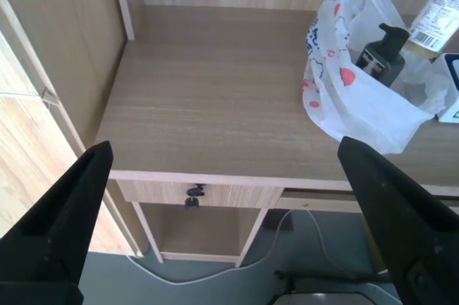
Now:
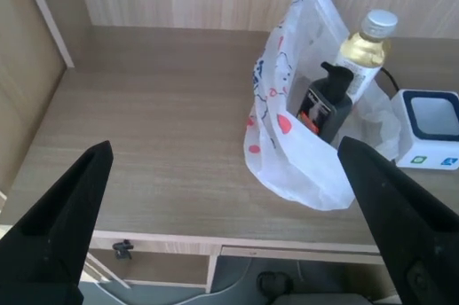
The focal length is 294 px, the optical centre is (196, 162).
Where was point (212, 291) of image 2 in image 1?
[242, 265]
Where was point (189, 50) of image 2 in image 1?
[237, 25]
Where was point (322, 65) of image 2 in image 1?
[380, 26]
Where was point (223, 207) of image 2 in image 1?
[288, 154]
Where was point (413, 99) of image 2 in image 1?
[454, 61]
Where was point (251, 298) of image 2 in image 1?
[279, 271]
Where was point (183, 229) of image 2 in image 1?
[255, 171]
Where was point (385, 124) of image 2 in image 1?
[429, 83]
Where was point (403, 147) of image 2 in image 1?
[449, 101]
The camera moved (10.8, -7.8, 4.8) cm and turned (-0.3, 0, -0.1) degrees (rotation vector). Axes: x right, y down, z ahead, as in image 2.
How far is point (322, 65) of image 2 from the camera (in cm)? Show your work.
In image 1: (380, 26)
Lens distortion: small
Corrected for the turn = (380, 26) rotated by (0.3, 0, 0.1) degrees = (381, 24)
Shift in x = 381 − 322 = 59 px
Pixels from centre = 381 − 196 = 185 px
Depth = (focal length × move right − pixels from centre × move ahead) / shift = (294 × 10.8 − 185 × 4.8) / 59 = (3175.2 − 888) / 59 = 2287.2 / 59 = 38.8 cm
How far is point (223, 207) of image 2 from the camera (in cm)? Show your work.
In image 1: (288, 154)
Lens distortion: small
Corrected for the turn = (288, 154) rotated by (0.3, 0, 0.1) degrees = (288, 153)
Shift in x = 288 − 223 = 65 px
Pixels from centre = 288 − 196 = 92 px
Depth = (focal length × move right − pixels from centre × move ahead) / shift = (294 × 10.8 − 92 × 4.8) / 65 = (3175.2 − 441.6) / 65 = 2733.6 / 65 = 42.1 cm
